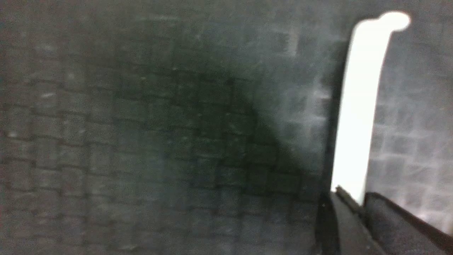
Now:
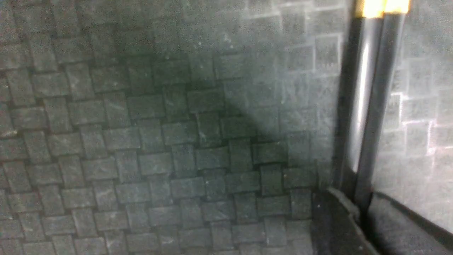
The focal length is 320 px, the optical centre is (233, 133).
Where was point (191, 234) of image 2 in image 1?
out of view
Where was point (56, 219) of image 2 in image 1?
out of view
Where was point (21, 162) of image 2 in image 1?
out of view
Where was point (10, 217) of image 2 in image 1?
out of view
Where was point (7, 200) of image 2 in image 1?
out of view
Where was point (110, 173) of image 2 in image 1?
out of view
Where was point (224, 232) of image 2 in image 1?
out of view
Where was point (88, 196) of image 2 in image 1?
out of view
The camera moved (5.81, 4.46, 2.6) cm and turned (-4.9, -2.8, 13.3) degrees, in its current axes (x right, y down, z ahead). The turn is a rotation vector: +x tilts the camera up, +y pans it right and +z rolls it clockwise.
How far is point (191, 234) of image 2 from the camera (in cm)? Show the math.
In image 1: out of view, so can't triangulate
Depth ≈ 12.9 cm
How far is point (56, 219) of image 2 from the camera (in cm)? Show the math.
In image 1: out of view, so can't triangulate
Depth ≈ 12.8 cm
